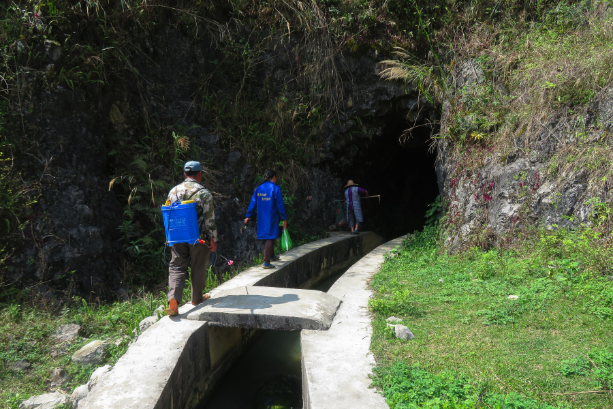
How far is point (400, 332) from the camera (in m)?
3.533
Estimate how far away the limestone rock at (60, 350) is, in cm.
460.2
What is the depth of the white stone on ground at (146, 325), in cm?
453.1
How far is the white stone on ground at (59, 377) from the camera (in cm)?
409.0
